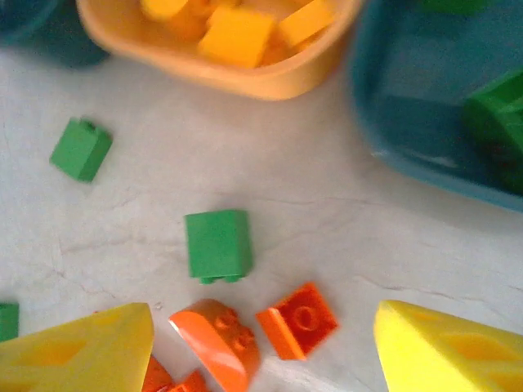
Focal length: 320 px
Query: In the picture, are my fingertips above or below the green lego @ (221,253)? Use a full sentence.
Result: The fingertips appear below the green lego @ (221,253) in the picture.
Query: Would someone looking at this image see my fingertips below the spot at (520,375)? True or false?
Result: False.
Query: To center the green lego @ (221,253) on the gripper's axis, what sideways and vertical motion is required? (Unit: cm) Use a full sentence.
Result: To center the green lego @ (221,253) on the tool axis, the gripper moves 2.3 cm to the left and 4.0 cm down.
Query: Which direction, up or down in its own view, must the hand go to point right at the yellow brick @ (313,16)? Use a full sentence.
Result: In the camera picture, the vertical way to aim at the yellow brick @ (313,16) is up.
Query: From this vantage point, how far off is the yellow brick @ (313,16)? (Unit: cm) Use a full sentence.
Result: The distance between the camera and the yellow brick @ (313,16) comes out to 19.6 cm.
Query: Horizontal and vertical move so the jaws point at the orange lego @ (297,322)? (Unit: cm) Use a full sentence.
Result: Lining up the fingers on the orange lego @ (297,322) means moving them 2.0 cm to the right and 7.2 cm down.
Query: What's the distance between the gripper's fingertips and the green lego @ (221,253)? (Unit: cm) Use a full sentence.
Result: The distance separating the green lego @ (221,253) from the fingertips is 9.7 cm.
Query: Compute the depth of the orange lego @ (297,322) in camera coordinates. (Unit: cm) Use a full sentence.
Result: The camera is separated from the orange lego @ (297,322) by 18.1 cm.
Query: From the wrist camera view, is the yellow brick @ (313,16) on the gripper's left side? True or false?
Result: False.
